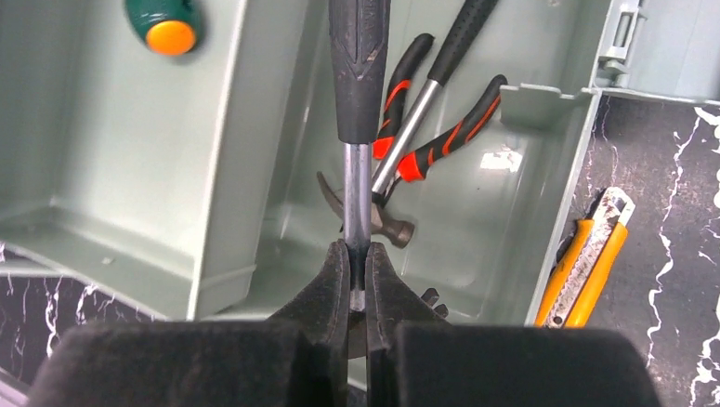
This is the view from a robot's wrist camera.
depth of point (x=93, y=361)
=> 1.2 in
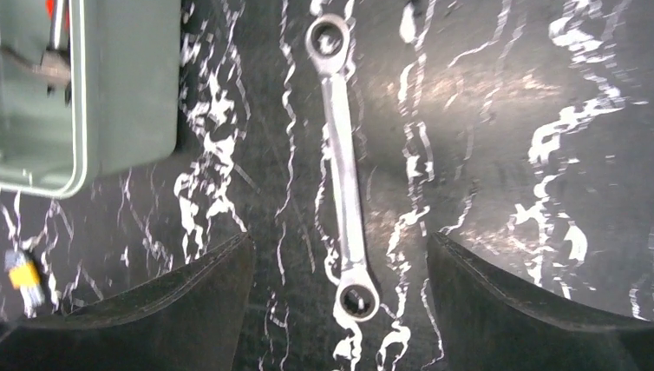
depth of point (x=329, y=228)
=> 12.0 in
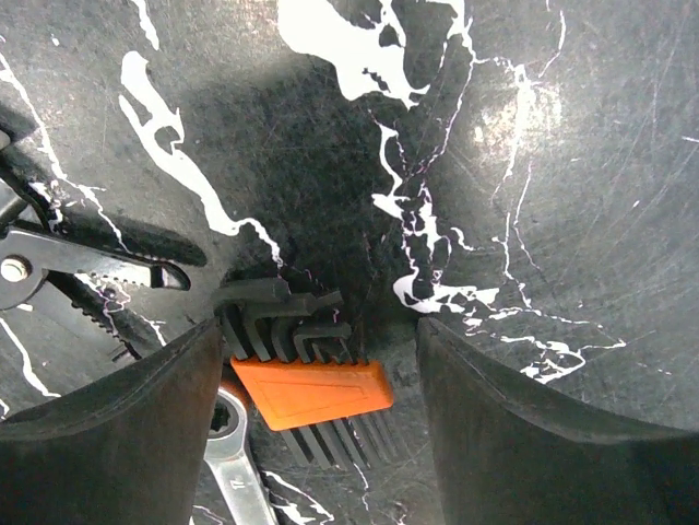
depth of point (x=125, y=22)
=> 4.2 in
